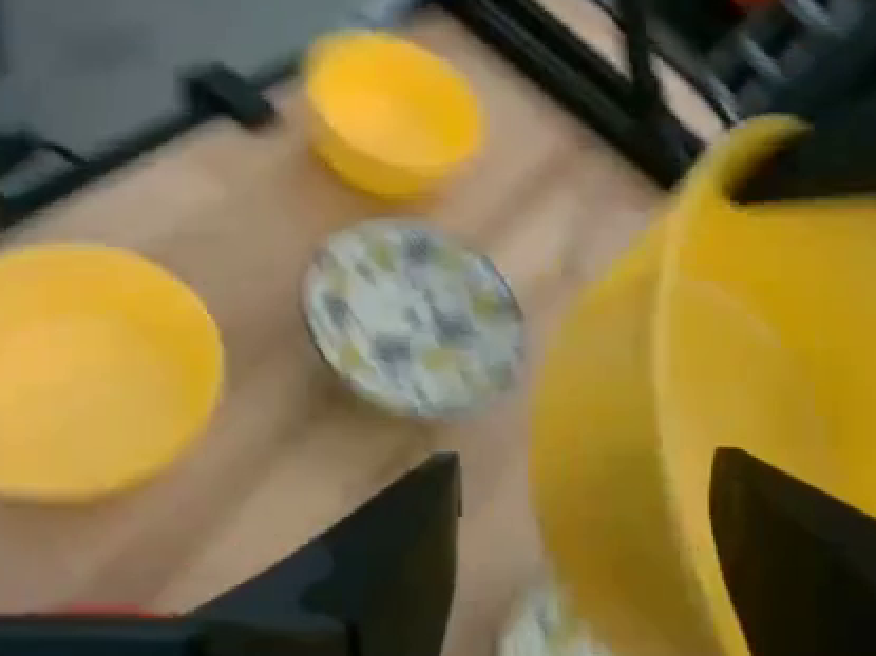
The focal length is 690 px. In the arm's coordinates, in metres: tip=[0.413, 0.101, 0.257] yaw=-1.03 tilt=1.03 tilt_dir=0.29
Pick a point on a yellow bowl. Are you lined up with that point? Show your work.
Yellow bowl: at (53, 365)
Where the gripper would land if lowered vertically: (580, 477)
Offset right in the image ≈ -0.148 m
Offset up in the image ≈ 0.136 m
Image right, in the arm's axes = (cos(yaw), sin(yaw)) = (cos(-1.03), sin(-1.03)) = (0.515, -0.857)
Image up, in the arm's axes = (-sin(yaw), cos(yaw)) = (0.857, 0.515)
Move = offset right × image right + offset up × image up = -0.148 × (0.515, -0.857) + 0.136 × (0.857, 0.515) = (0.040, 0.197) m
New position = tip + move = (0.413, 0.101) + (0.040, 0.197) = (0.453, 0.298) m
Distance to move = √(0.040² + 0.197²) = 0.201 m
Lined up (within 0.02 m)? 0.201 ≥ 0.02, so no
